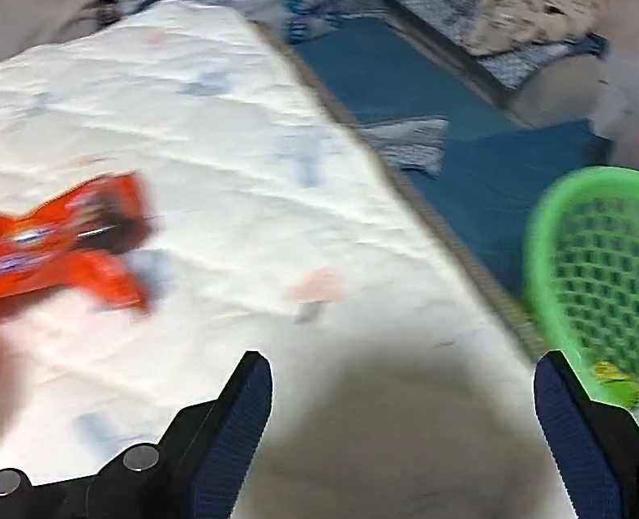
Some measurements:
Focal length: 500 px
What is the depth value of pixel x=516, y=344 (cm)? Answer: Looks like 24.6 cm.
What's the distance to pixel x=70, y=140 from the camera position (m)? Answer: Roughly 0.324 m.
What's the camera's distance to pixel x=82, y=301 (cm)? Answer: Around 24.0 cm.
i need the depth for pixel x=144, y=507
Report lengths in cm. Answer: About 6.9 cm from the camera.
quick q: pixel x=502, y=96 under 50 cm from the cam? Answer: no
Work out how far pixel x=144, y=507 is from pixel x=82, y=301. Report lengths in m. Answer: It comes to 0.197 m.
